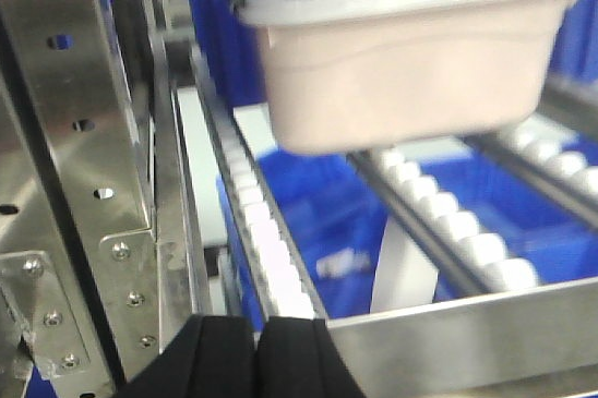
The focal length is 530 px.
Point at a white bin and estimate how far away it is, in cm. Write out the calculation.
Position in the image: (365, 73)
Endpoints: (265, 76), (543, 76)
Apparent size = 543 - 265 = 278 px
Real size ≈ 26.7 cm
Distance from the camera = focal length × real size / apparent size = 530 × 26.7 / 278 = 50.9 cm
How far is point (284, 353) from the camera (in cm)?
9.7
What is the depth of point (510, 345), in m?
0.309
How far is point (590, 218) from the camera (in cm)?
42.9
